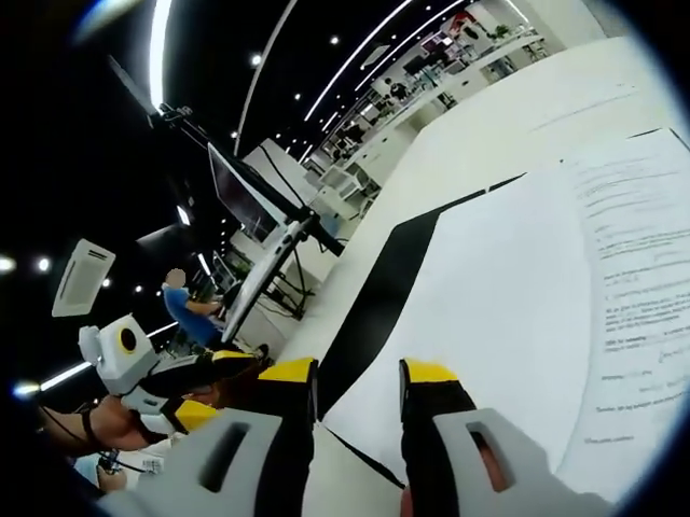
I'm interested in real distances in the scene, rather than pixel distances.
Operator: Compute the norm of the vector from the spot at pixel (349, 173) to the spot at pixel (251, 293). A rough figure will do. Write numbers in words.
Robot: Two hundred ninety-nine centimetres.
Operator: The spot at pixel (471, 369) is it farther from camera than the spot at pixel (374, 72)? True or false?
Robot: False.
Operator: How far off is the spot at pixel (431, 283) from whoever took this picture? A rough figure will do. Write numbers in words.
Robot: Twenty-three centimetres.
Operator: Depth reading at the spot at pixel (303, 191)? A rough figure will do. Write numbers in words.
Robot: Four hundred twenty-two centimetres.
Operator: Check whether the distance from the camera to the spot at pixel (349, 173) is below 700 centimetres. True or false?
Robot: True.
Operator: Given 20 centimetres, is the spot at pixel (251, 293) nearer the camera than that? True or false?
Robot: False.
